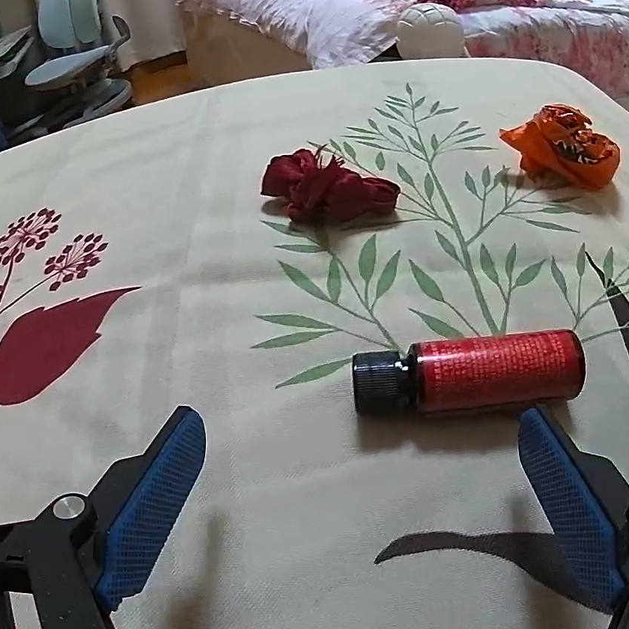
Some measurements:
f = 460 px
> Suppose a robot drags the red bottle seen at (530, 368) a little to the right. Relative to the image, is that away from the centre or toward the centre?
away from the centre
> To get the orange wrapper seen at (558, 141) out of the picture by the shortest sideways route, do I slide it right or left?
right
> To stretch a string straight from the camera to one object, which needs the shorter string, the orange wrapper seen at (558, 141) or the red bottle seen at (530, 368)?
the red bottle
> Between saying the red bottle seen at (530, 368) is on the photo's right and saying it is on the photo's left, which is the mistake, the first or the second?
the second
